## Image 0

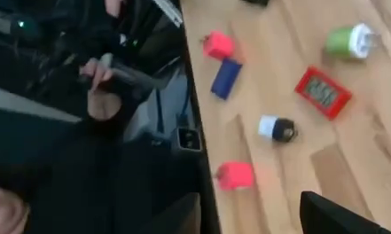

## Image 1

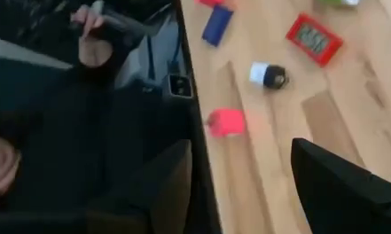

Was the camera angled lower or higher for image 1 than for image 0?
Lower.
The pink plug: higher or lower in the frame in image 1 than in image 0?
Higher.
